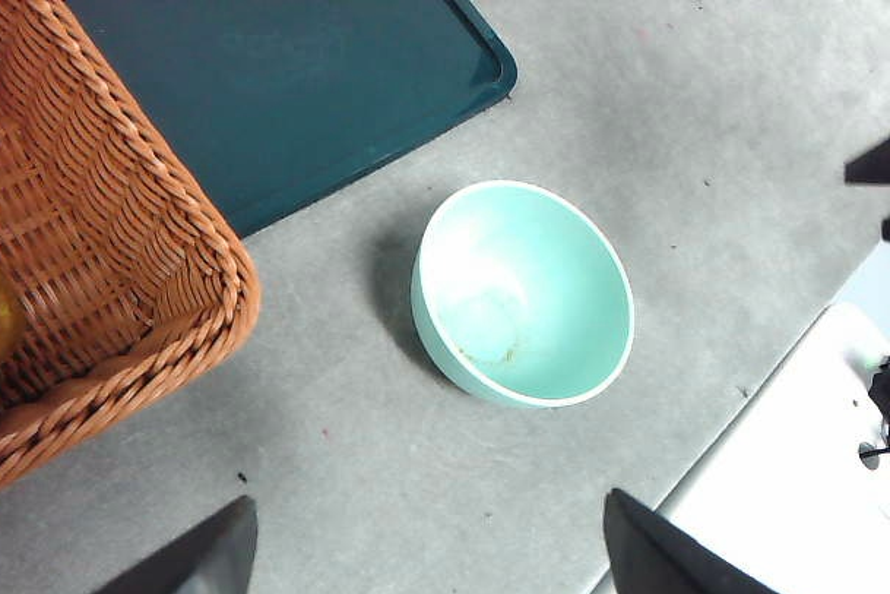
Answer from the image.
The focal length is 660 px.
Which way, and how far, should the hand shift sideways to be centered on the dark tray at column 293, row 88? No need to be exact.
Left 8 cm

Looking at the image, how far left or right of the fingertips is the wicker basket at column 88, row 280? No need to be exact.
Left 15 cm

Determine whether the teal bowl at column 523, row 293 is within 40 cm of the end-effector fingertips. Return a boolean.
True

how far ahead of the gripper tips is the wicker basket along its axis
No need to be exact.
18 cm

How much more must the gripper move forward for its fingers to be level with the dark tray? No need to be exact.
30 cm

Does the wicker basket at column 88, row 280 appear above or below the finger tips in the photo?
Above

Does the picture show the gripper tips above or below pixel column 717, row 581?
Above

